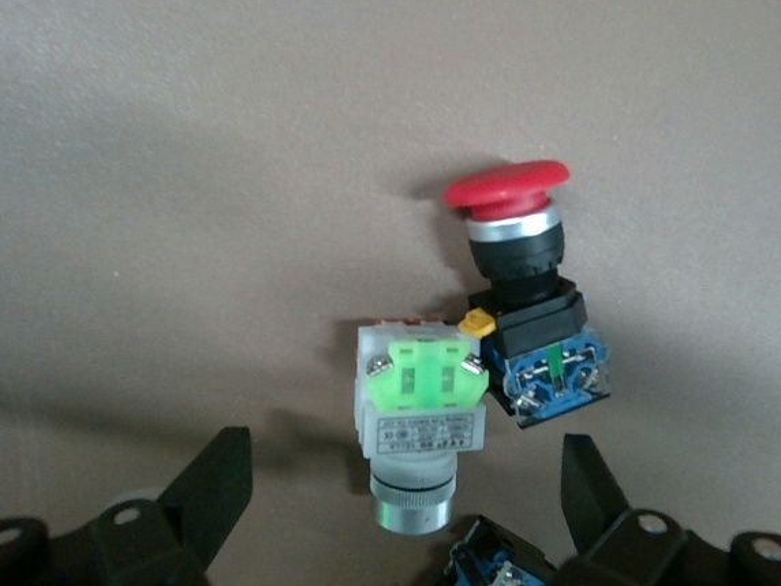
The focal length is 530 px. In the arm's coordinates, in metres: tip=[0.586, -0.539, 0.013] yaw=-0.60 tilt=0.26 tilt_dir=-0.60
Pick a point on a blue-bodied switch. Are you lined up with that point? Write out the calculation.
Blue-bodied switch: at (485, 567)
Where the gripper would land: (408, 464)
Error right in the picture ≈ 0.026 m
Error up in the picture ≈ -0.042 m
Picture right, in the arm's axes = (cos(yaw), sin(yaw)) = (cos(-0.60), sin(-0.60)) = (0.825, -0.565)
Picture up, in the arm's axes = (-sin(yaw), cos(yaw)) = (0.565, 0.825)
Move = error right × picture right + error up × picture up = 0.026 × (0.825, -0.565) + (-0.042) × (0.565, 0.825) = (-0.002, -0.049) m
Goal = tip + move = (0.586, -0.539) + (-0.002, -0.049) = (0.584, -0.588) m
Length of the move = √((-0.002)² + (-0.049)²) = 0.049 m
Lined up (within 0.02 m)? 0.049 ≥ 0.02, so no
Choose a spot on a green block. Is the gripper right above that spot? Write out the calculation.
Green block: at (417, 402)
Where the gripper would land: (408, 464)
Error right in the picture ≈ 0.001 m
Error up in the picture ≈ 0.023 m
Picture right, in the arm's axes = (cos(yaw), sin(yaw)) = (cos(-0.60), sin(-0.60)) = (0.825, -0.565)
Picture up, in the arm's axes = (-sin(yaw), cos(yaw)) = (0.565, 0.825)
Move = error right × picture right + error up × picture up = 0.001 × (0.825, -0.565) + 0.023 × (0.565, 0.825) = (0.014, 0.018) m
Goal = tip + move = (0.586, -0.539) + (0.014, 0.018) = (0.600, -0.521) m
Length of the move = √(0.014² + 0.018²) = 0.023 m
Lined up (within 0.02 m)? 0.023 ≥ 0.02, so no
